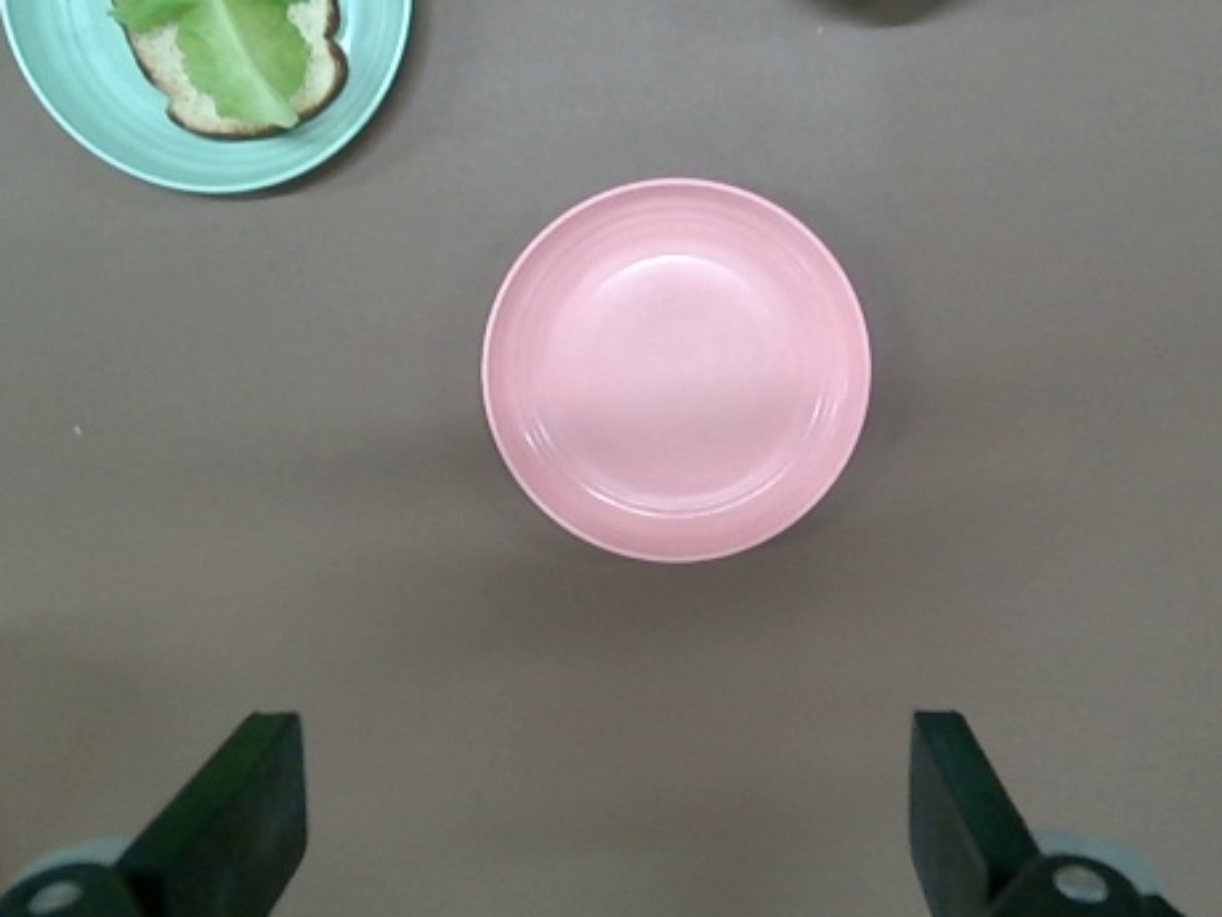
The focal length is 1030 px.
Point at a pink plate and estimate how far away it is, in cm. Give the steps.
Location: (676, 341)
Endpoints: (484, 372), (870, 372)
Apparent size = 870 - 484 = 386 px
True size: about 19.7 cm
Distance = focal length * true size / apparent size = 1030 * 19.7 / 386 = 52.6 cm
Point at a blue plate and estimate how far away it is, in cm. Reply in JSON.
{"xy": [57, 9], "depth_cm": 51.6}
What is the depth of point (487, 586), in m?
0.566
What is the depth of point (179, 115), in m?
0.516
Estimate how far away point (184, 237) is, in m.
0.540
